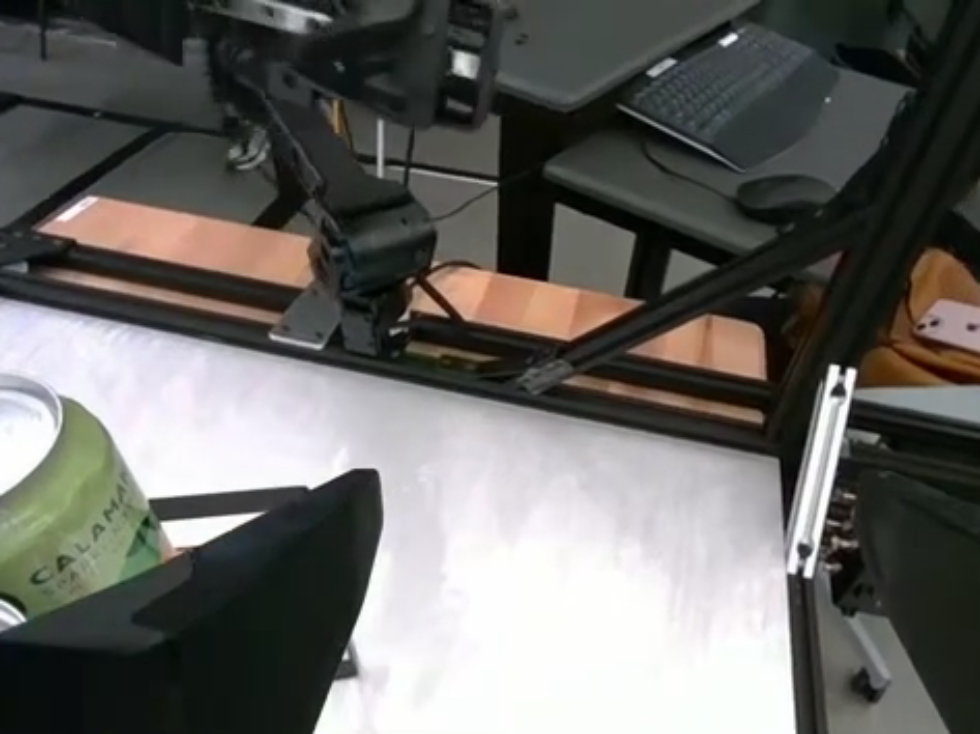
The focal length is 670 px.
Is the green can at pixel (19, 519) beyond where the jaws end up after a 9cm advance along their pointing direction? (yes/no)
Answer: no
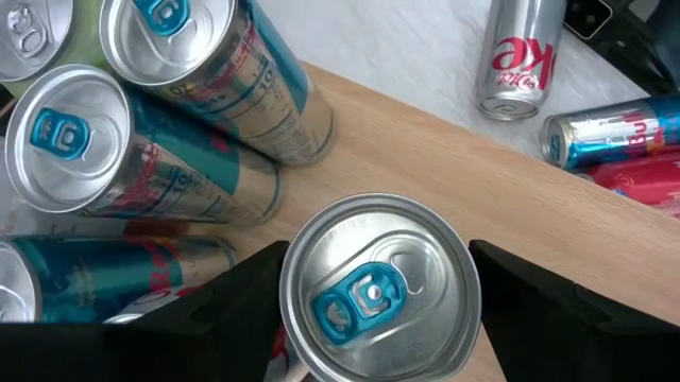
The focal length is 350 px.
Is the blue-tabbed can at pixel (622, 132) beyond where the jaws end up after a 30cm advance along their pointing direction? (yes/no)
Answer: no
